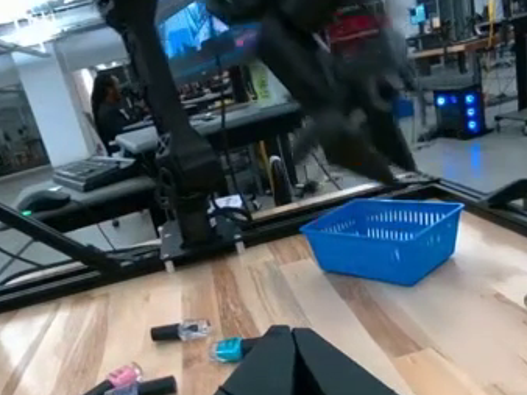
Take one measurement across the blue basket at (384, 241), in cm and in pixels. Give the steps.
True size ≈ 16.0 cm
Edges: (307, 237), (453, 245)
Size in pixels = √((453 - 307)² + (245 - 237)²) = 146 px
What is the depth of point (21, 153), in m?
4.668
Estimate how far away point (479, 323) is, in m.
0.430
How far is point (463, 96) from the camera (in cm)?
460.4
